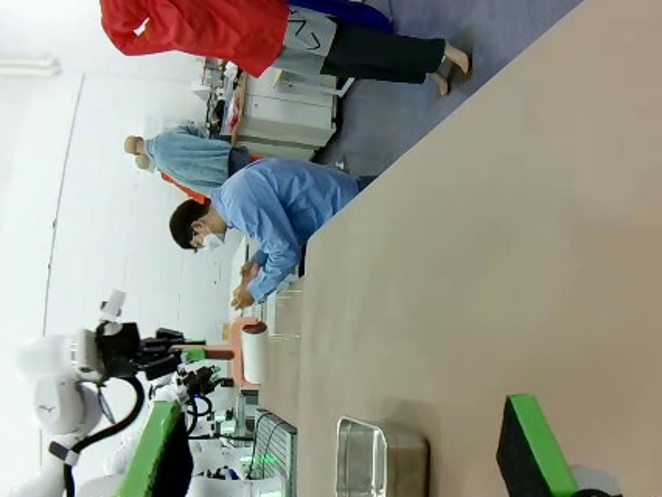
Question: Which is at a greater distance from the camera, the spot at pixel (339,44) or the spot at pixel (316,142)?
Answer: The spot at pixel (316,142)

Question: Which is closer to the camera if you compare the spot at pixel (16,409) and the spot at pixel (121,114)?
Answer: The spot at pixel (16,409)

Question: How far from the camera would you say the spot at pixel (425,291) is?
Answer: 0.65 meters

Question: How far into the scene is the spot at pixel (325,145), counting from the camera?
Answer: 4.36 meters

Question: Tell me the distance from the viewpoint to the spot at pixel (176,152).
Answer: 3.55 meters

